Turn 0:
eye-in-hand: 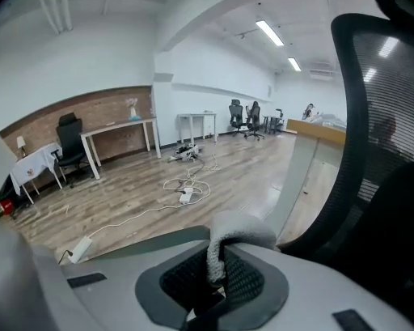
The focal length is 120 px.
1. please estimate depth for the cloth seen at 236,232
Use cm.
9.1
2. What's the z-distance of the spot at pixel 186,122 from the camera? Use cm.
309.0
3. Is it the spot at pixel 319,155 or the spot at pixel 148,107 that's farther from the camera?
spot at pixel 148,107
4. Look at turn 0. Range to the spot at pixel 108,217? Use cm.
91.8
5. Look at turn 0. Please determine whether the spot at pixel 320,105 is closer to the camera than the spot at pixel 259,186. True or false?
false
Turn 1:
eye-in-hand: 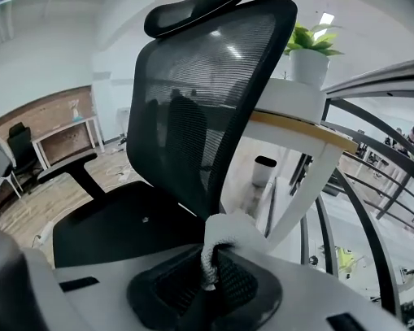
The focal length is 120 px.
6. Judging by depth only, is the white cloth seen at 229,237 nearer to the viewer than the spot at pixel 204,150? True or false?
true
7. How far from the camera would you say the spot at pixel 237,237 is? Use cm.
9.1
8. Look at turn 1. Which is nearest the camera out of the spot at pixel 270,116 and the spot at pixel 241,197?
spot at pixel 270,116
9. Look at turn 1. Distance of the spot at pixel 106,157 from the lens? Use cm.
184.1
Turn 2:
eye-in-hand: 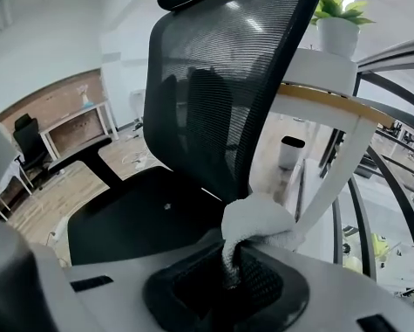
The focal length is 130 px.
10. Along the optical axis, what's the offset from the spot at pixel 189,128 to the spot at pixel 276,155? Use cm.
107.2
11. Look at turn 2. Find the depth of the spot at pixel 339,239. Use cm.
31.7
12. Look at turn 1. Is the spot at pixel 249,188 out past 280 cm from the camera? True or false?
false
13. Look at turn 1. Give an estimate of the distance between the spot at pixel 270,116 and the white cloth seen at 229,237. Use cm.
27.9
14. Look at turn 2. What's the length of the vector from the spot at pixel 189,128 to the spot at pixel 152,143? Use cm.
23.0
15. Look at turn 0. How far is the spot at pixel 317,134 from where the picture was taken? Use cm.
18.3
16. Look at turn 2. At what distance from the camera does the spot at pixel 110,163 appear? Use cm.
161.7
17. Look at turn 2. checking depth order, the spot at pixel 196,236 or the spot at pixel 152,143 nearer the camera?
spot at pixel 196,236
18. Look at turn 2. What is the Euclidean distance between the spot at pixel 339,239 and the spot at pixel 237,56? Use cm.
69.5
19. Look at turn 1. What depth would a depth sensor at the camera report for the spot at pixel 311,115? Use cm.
22.8
